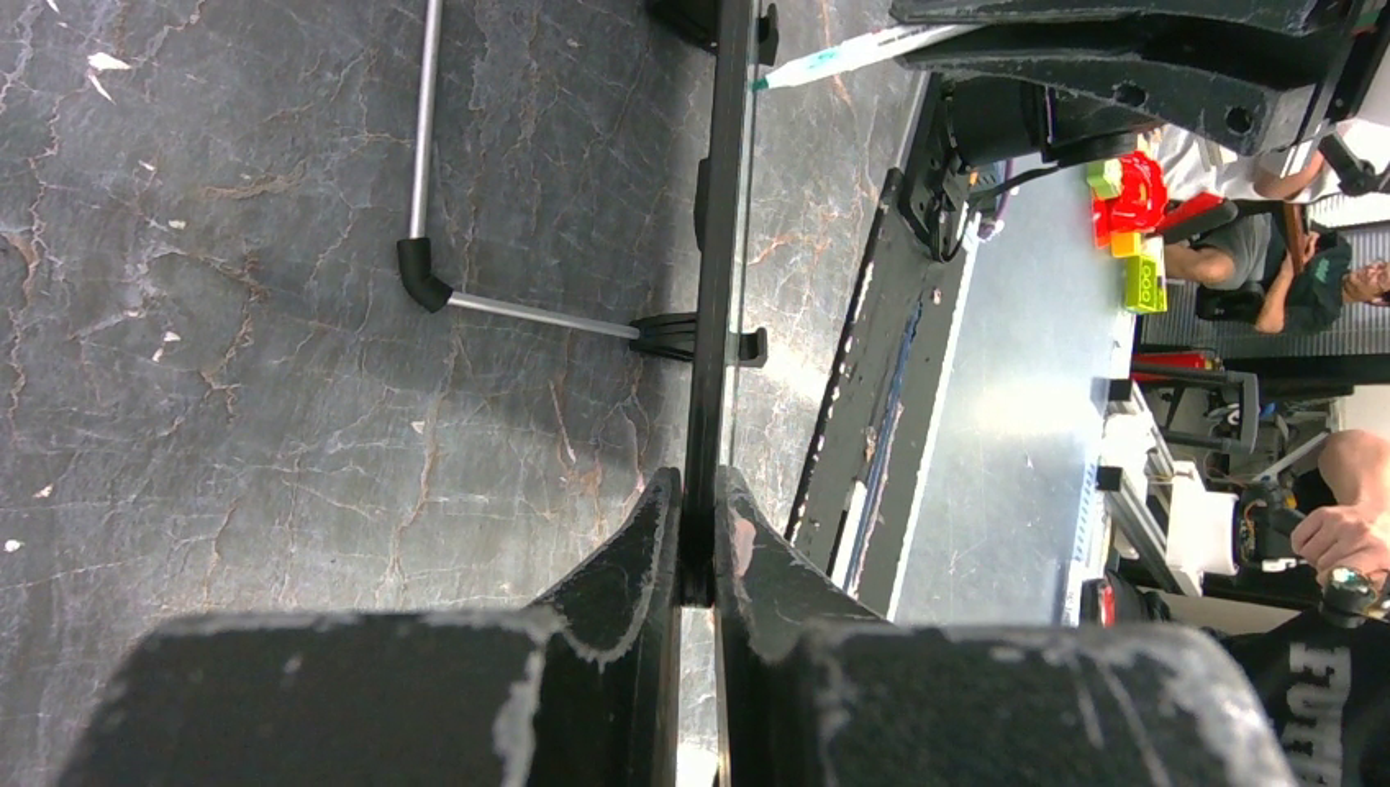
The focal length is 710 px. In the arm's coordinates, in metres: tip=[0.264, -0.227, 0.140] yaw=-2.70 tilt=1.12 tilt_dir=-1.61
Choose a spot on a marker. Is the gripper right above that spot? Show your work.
Marker: at (890, 41)
Where the gripper would land: (431, 464)
Offset right in the image ≈ 0.110 m
Offset up in the image ≈ 0.145 m
Image right, in the arm's axes = (cos(yaw), sin(yaw)) = (cos(-2.70), sin(-2.70)) = (-0.904, -0.427)
Image up, in the arm's axes = (-sin(yaw), cos(yaw)) = (0.427, -0.904)
Move = offset right · image right + offset up · image up = 0.110 · (-0.904, -0.427) + 0.145 · (0.427, -0.904) = (-0.038, -0.178) m
Goal = tip + move = (0.264, -0.227) + (-0.038, -0.178) = (0.226, -0.405) m
Distance to move = √((-0.038)² + (-0.178)²) = 0.182 m
Lined up (within 0.02 m)? 0.182 ≥ 0.02, so no
